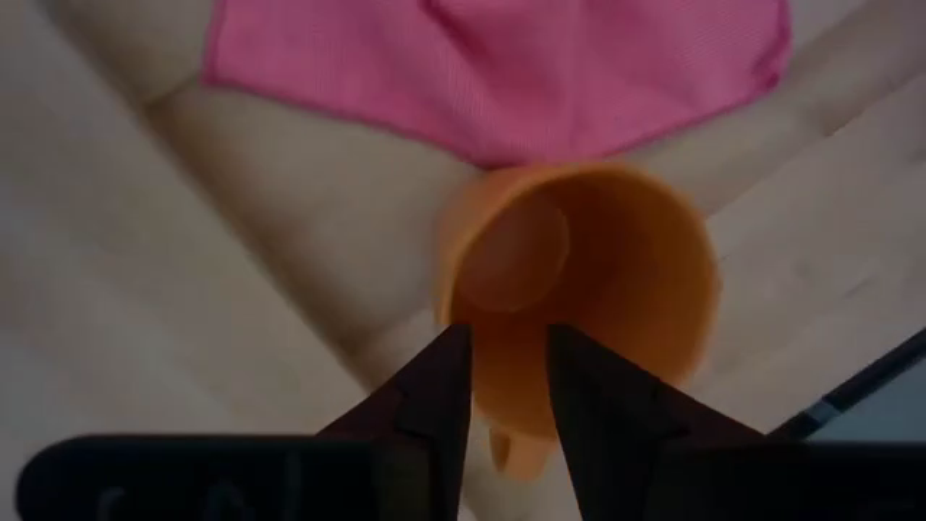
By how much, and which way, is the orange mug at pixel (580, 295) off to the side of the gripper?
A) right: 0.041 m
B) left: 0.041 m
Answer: A
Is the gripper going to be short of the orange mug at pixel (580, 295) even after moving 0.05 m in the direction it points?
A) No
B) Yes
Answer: B
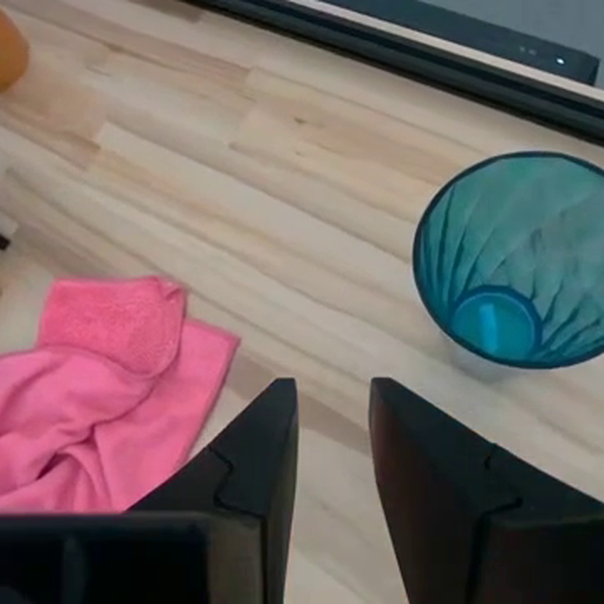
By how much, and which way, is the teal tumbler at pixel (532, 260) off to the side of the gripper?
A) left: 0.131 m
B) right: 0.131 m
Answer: B
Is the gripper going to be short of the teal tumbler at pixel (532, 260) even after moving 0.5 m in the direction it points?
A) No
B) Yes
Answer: A
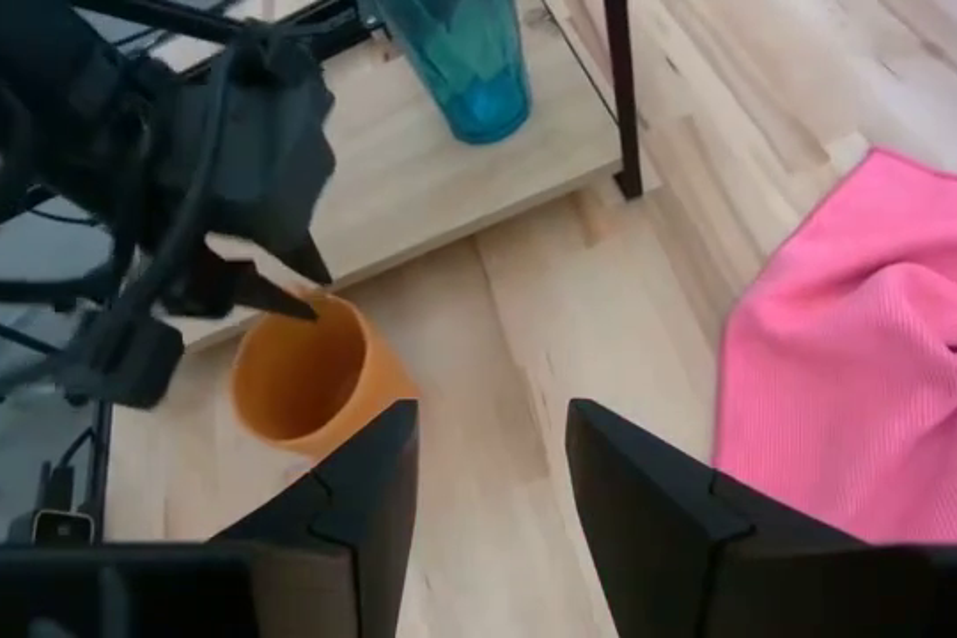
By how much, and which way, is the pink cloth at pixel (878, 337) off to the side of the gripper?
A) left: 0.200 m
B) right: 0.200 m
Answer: B
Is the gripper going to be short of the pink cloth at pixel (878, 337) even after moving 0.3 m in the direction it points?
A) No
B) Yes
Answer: A
